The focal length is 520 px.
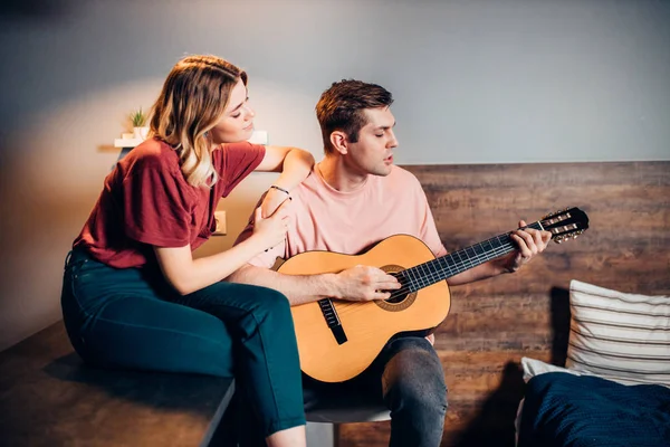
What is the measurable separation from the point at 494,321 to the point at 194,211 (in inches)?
51.9

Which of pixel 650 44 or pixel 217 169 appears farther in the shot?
pixel 650 44

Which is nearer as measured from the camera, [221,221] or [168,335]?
[168,335]

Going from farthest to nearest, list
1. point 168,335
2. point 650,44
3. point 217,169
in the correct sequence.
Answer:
point 650,44 > point 217,169 > point 168,335

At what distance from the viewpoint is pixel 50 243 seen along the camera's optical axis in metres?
2.13

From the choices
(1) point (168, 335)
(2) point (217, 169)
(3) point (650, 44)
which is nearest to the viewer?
(1) point (168, 335)

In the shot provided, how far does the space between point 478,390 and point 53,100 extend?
2.05 metres

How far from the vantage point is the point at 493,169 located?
6.59 feet

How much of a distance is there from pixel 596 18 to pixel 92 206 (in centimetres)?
213

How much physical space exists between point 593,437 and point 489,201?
0.90 m

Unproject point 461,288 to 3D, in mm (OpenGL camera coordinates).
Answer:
(491, -253, -2027)

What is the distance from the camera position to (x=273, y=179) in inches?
82.7

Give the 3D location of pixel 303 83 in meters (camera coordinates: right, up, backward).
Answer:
(-0.13, 0.55, -2.06)

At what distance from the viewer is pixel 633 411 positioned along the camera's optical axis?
1.58m

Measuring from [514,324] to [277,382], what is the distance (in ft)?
4.09

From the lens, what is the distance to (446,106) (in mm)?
2061

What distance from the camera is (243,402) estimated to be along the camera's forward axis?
4.40 ft

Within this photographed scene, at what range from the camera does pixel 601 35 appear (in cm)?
203

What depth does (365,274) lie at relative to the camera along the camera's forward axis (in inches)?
58.9

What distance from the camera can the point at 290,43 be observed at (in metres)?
2.04

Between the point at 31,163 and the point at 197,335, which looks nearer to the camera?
the point at 197,335

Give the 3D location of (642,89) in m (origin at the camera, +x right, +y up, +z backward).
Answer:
(1.20, 0.52, -2.04)

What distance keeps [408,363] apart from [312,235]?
1.74 ft
